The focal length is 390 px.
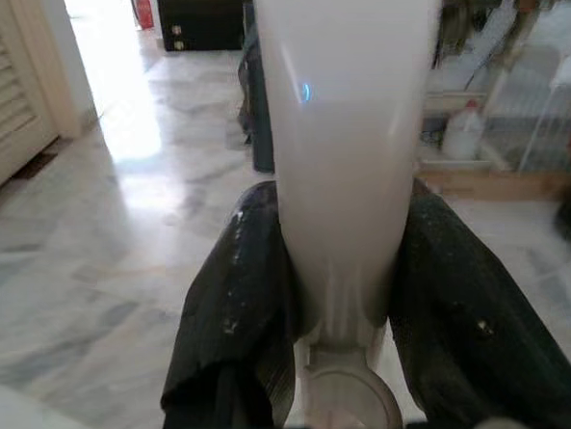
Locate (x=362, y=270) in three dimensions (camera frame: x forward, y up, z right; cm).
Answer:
(6.5, -0.9, 1.3)

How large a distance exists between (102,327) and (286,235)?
106.3 centimetres

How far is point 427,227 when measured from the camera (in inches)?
2.51

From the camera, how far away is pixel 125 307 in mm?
1037

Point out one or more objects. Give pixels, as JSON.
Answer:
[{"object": "thick white handle", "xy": [346, 122]}]

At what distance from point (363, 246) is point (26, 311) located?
3.957 ft

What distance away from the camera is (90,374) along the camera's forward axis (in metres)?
0.898

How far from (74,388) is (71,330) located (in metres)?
0.156

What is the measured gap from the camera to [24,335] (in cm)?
97.2

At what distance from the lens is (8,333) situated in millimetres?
977

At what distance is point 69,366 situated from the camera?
0.912 metres

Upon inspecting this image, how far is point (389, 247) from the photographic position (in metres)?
0.064

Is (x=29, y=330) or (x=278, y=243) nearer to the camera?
(x=278, y=243)

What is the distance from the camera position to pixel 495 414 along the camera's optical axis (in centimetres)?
8.3

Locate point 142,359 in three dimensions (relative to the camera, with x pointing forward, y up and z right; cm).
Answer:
(92.2, -33.6, -33.3)

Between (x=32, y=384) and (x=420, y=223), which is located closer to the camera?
(x=420, y=223)

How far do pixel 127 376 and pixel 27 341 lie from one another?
0.921 feet
